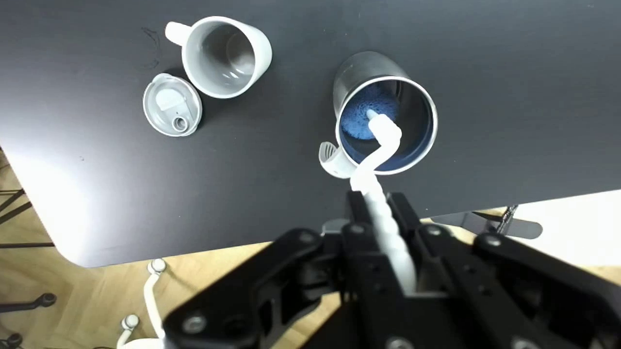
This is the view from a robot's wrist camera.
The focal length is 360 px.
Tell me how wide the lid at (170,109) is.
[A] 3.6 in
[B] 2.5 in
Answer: [A]
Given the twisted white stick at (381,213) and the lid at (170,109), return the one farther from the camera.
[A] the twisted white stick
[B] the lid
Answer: [B]
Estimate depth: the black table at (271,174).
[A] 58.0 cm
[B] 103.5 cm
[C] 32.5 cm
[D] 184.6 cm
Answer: [A]
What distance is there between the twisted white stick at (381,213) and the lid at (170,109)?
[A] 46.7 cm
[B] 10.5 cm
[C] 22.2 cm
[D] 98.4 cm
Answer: [A]
